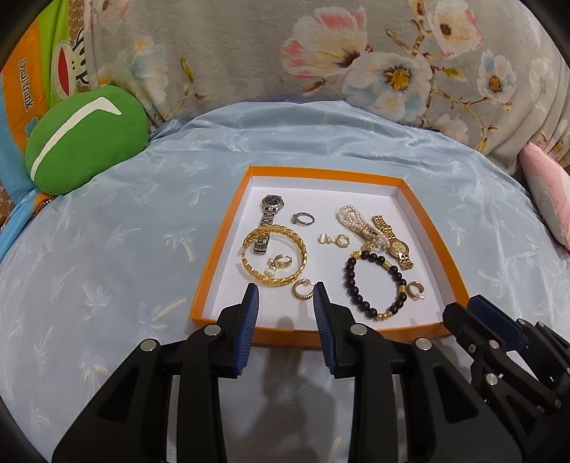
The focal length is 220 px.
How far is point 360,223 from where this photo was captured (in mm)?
220

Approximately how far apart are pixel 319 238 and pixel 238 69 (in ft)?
1.37

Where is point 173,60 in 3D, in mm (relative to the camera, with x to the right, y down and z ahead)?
(-254, -390, 337)

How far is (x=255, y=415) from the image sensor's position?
0.10 m

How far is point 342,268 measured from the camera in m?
0.19

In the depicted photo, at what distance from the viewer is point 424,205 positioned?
271 millimetres

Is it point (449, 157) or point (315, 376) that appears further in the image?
point (449, 157)

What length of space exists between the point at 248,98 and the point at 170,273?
43.2cm

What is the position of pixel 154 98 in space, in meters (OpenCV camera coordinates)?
(-0.329, -0.335, 0.402)

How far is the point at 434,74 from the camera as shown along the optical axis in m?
0.32

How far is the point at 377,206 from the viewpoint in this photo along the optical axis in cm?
26.1

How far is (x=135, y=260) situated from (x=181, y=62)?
0.45m

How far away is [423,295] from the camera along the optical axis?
0.16m

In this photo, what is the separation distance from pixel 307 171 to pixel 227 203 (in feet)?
0.35

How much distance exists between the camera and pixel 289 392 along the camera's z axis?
0.362 ft

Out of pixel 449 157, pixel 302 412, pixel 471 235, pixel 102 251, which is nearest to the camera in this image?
pixel 302 412

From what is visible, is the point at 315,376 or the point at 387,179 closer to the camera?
the point at 315,376
